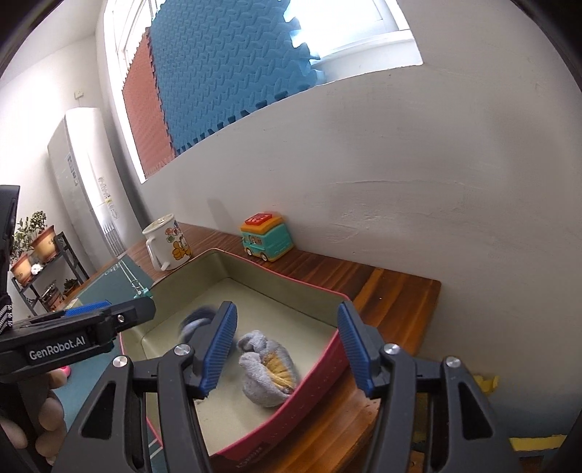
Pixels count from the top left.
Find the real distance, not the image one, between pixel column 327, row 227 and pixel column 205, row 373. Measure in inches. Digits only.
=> 10.0
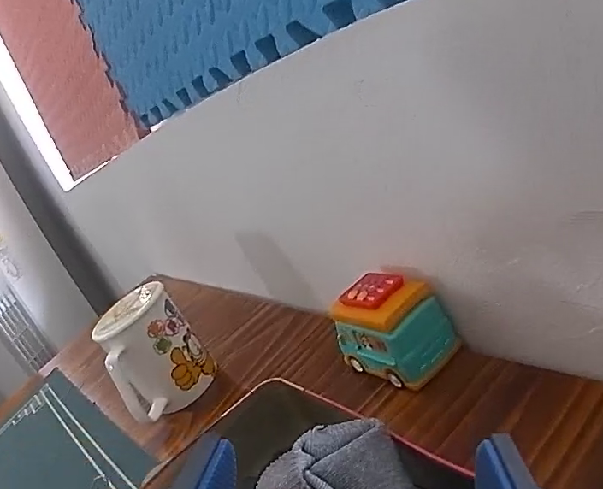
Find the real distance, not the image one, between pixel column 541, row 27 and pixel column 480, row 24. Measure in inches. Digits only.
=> 1.1
